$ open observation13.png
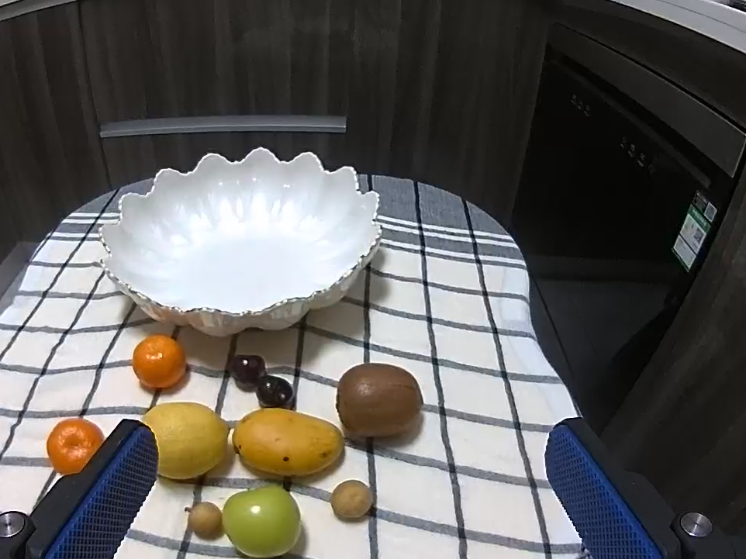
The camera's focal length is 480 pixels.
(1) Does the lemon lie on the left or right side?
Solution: Left
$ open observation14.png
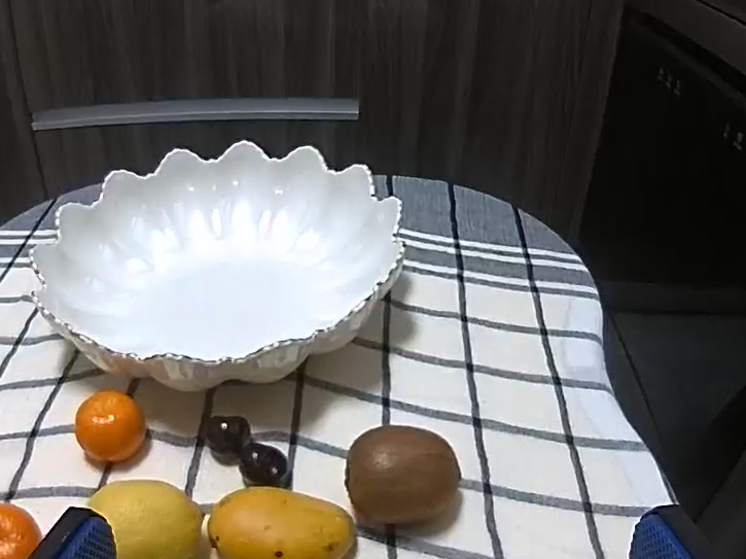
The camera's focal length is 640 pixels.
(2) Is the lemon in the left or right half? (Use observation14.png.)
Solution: Left
